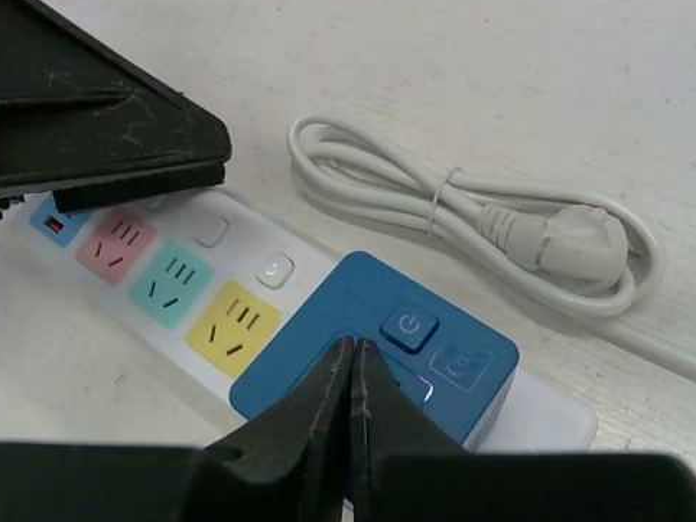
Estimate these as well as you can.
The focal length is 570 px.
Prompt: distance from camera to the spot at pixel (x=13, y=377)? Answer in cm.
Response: I'd estimate 30.7 centimetres.

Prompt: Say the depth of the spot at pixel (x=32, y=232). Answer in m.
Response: I'd estimate 0.302 metres.

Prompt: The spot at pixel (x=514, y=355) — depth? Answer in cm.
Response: It's roughly 14.7 centimetres from the lens.

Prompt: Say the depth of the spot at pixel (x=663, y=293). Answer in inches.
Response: That's 9.0 inches.

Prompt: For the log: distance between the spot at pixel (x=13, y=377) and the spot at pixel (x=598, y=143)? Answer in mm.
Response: 323 millimetres or so.

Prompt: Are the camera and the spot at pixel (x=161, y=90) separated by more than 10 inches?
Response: No.

